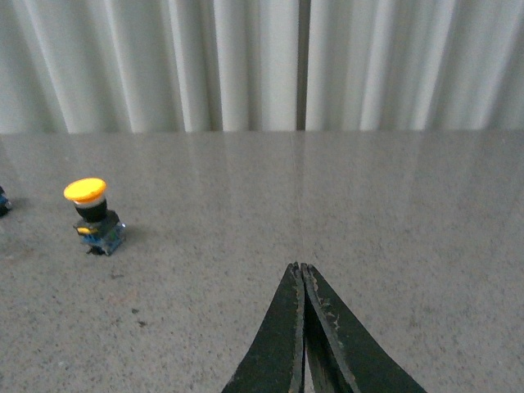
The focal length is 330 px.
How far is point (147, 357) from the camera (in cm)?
24.5
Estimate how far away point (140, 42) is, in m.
0.630
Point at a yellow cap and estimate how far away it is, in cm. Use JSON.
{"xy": [86, 190], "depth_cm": 32.0}
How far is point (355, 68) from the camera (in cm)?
65.2
